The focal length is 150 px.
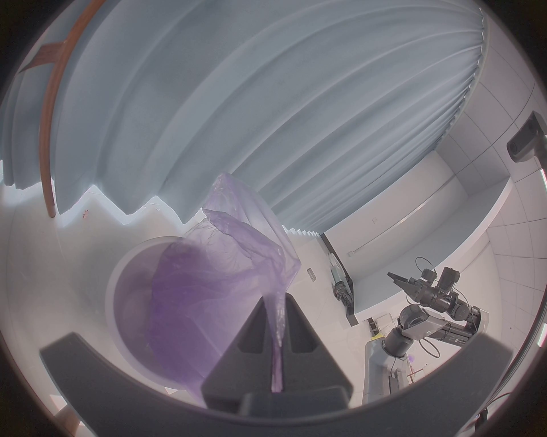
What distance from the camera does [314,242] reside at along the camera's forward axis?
1.859m

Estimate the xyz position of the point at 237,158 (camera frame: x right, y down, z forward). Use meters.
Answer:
(-0.093, -0.160, 0.366)

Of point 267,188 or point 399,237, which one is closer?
point 267,188

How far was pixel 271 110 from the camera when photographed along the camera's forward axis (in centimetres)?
31.0

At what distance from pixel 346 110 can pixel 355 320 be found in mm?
1759

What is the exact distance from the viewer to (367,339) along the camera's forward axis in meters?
1.449

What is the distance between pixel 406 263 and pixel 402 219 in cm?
69.8

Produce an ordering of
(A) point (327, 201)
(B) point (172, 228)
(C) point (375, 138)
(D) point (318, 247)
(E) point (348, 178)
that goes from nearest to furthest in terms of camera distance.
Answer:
(B) point (172, 228) < (C) point (375, 138) < (E) point (348, 178) < (A) point (327, 201) < (D) point (318, 247)

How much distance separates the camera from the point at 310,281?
3.645 feet

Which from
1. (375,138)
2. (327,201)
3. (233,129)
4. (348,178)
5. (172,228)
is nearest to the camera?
(233,129)

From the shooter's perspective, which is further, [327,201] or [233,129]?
[327,201]

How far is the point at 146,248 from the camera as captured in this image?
0.175 m

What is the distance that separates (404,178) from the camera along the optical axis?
180.5 cm

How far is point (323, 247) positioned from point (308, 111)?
6.581 ft

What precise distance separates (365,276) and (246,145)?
251.9cm

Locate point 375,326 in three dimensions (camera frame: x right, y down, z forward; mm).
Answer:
(1674, 1770, 1784)

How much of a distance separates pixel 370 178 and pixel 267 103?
1.237m

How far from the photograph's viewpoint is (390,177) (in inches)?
60.36

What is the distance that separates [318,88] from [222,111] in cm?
24.5

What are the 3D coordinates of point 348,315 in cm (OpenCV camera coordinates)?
(79.3, 101.5, 127.8)

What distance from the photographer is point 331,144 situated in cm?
58.6

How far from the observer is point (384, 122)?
520 millimetres

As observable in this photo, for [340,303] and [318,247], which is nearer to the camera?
[340,303]
